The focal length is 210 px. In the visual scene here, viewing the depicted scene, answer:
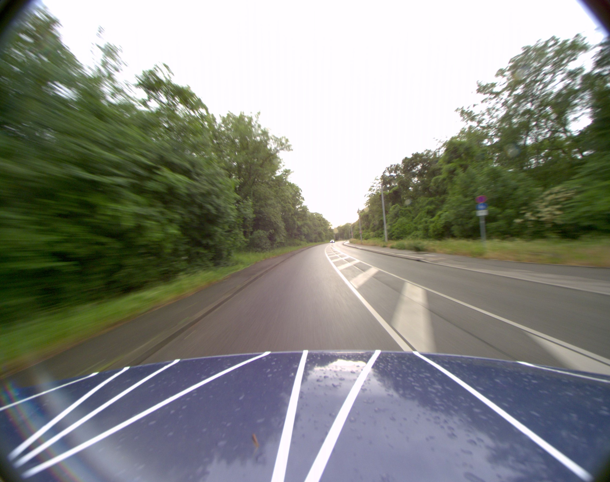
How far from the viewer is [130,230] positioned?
229 inches

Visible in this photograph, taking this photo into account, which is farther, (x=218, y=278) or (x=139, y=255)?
(x=218, y=278)

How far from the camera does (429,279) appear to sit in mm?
8449

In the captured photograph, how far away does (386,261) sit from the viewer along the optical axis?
15.1 meters

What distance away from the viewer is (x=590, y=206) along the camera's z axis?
37.9 feet

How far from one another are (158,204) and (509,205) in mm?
21438

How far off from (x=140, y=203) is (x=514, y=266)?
49.7 ft

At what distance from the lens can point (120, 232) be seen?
5.56 meters

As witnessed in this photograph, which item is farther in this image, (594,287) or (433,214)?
(433,214)

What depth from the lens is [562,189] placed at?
47.0 feet

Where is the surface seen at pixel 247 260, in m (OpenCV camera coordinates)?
(-4.04, 1.19, 14.84)

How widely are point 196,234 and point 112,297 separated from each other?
4.44 meters

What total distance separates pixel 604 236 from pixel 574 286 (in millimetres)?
9670

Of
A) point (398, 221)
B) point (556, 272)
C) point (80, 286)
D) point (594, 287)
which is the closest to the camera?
point (80, 286)

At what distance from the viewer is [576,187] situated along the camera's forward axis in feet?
42.8

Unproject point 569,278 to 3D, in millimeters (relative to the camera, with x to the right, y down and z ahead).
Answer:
(8768, 1147, 7121)

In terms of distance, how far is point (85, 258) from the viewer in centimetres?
502

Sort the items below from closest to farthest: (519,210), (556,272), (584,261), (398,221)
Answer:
(556,272) < (584,261) < (519,210) < (398,221)

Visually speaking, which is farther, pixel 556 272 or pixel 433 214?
pixel 433 214

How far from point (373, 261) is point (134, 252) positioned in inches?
529

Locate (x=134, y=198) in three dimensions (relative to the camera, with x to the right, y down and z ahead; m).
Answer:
(-5.79, -1.51, 7.22)

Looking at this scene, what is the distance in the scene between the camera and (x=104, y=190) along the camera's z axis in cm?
560

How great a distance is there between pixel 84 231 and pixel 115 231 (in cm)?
71
